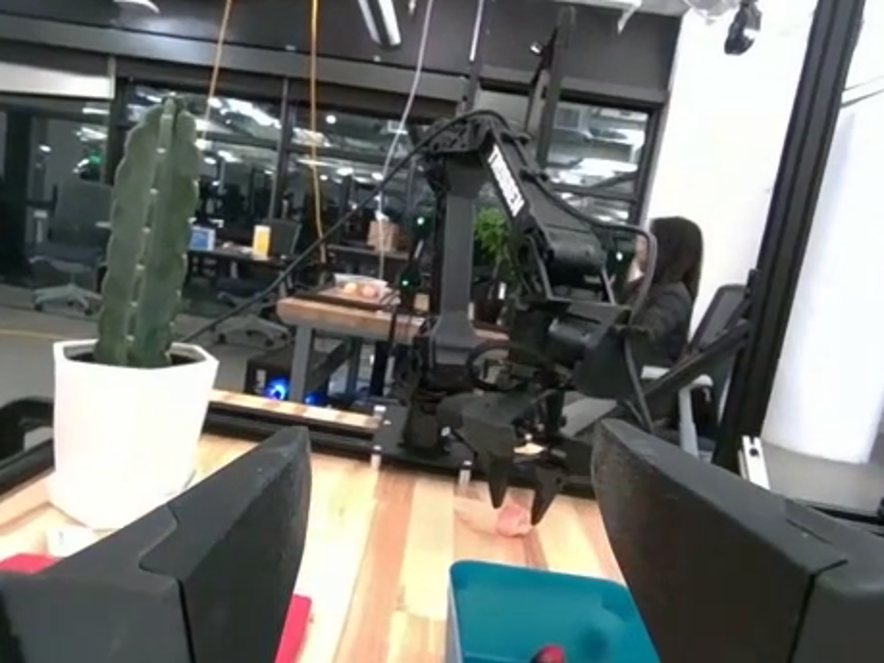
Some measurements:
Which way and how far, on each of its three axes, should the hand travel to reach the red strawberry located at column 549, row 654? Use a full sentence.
For the tool tip to get to the red strawberry located at column 549, row 654, move it 95 mm to the right, 284 mm down and 223 mm forward.
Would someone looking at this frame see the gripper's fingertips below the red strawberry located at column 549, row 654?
No.
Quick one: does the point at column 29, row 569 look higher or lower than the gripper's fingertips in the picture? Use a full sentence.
The point at column 29, row 569 is lower in the picture.
